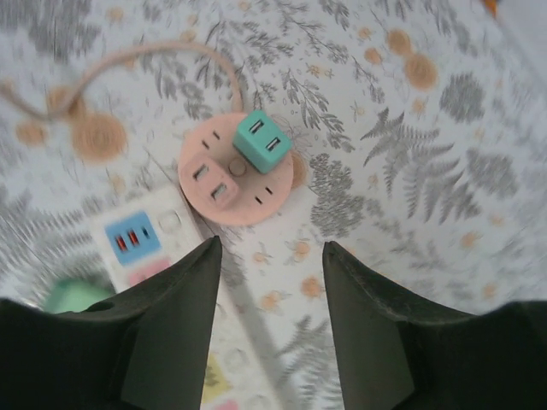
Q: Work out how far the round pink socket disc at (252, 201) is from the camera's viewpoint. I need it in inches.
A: 11.5
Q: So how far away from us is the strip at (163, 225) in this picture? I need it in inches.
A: 10.8
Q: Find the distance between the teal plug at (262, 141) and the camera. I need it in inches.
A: 9.9
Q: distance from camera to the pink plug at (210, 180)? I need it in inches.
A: 9.3
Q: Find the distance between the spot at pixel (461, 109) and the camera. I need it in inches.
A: 14.9
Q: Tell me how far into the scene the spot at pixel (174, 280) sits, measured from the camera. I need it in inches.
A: 3.7
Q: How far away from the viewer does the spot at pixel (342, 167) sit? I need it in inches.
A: 13.5
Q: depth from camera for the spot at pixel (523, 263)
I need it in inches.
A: 14.6
